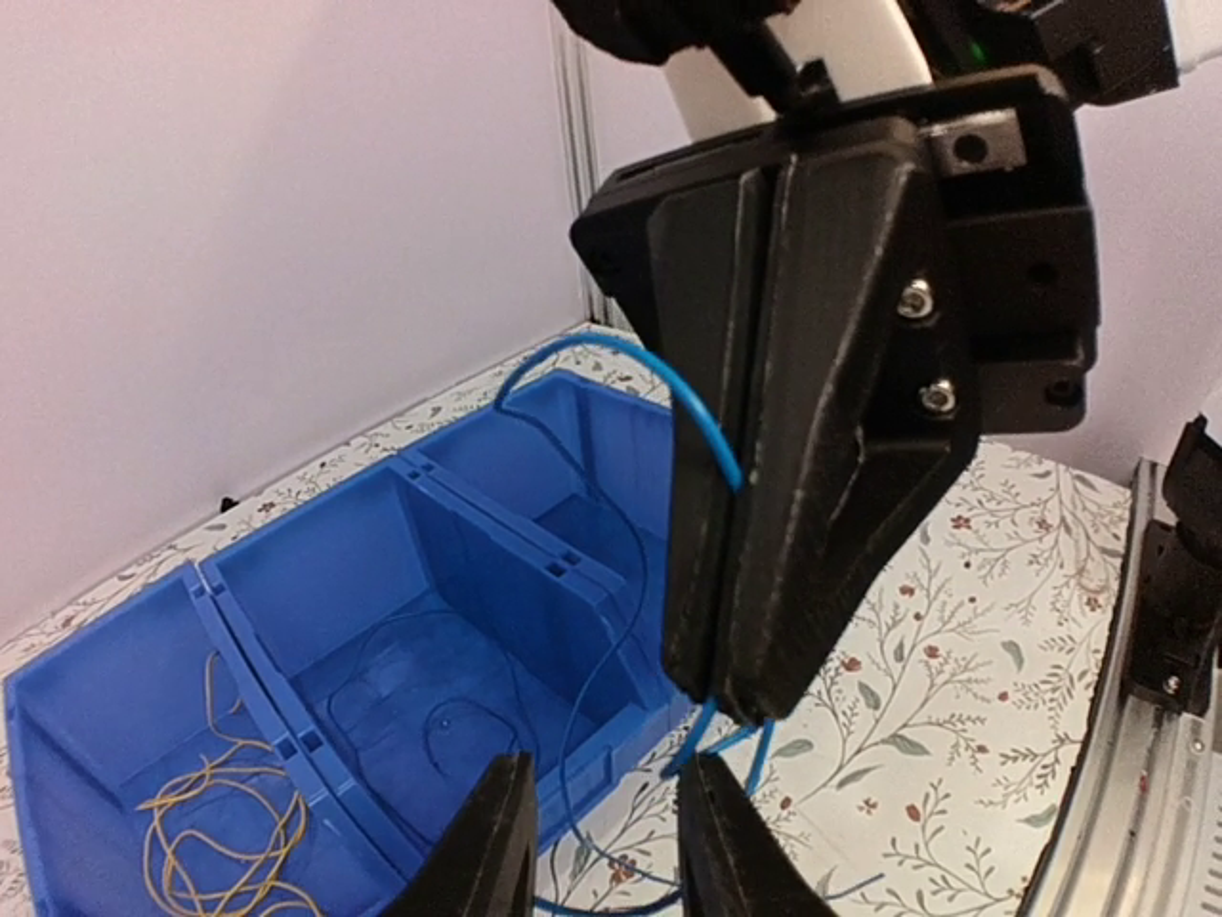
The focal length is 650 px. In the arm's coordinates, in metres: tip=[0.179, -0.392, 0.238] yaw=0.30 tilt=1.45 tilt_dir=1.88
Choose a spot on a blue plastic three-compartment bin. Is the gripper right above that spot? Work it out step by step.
Blue plastic three-compartment bin: pixel (409, 631)
Where the gripper would land: below the image
Offset right in the image ≈ -0.155 m
Offset up in the image ≈ 0.243 m
Image right, in the arm's axes = (cos(yaw), sin(yaw)) = (cos(0.30), sin(0.30)) = (0.955, 0.296)
Image up, in the arm's axes = (-sin(yaw), cos(yaw)) = (-0.296, 0.955)
Move = offset right × image right + offset up × image up = -0.155 × (0.955, 0.296) + 0.243 × (-0.296, 0.955) = (-0.220, 0.186) m
Target = tip + move = (0.179, -0.392) + (-0.220, 0.186) = (-0.041, -0.206) m
Length of the move = √((-0.220)² + 0.186²) = 0.288 m
Lined up (within 0.02 m)? 0.288 ≥ 0.02, so no
